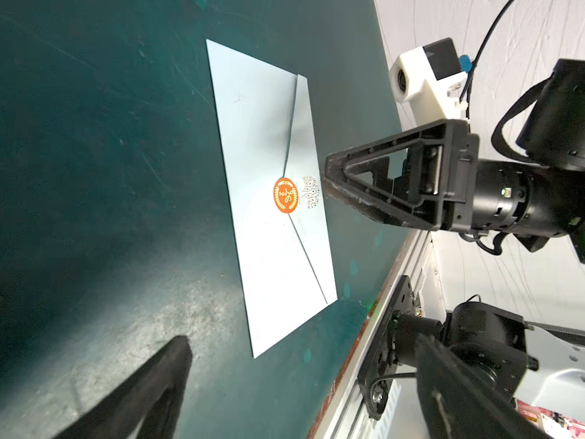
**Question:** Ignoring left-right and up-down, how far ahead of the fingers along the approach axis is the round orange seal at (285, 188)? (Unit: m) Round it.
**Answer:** 0.14 m

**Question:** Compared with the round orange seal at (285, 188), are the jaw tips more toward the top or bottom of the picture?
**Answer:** bottom

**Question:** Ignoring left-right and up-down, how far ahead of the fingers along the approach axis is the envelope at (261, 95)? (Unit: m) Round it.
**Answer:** 0.16 m

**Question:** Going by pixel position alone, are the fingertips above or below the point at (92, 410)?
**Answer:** above

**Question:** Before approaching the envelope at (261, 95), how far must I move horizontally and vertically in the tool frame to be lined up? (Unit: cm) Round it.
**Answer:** left: 4 cm, up: 8 cm

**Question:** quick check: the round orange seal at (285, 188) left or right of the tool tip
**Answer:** left

